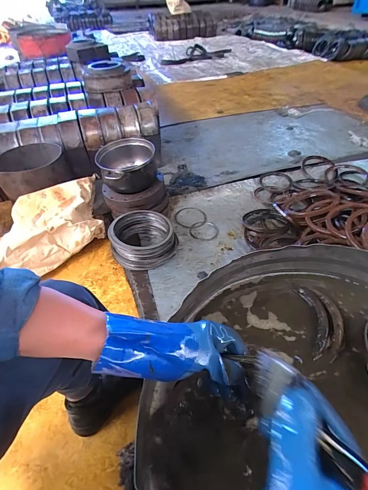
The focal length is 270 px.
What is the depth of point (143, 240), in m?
0.94
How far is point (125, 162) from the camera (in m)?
0.99
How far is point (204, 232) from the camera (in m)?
1.14
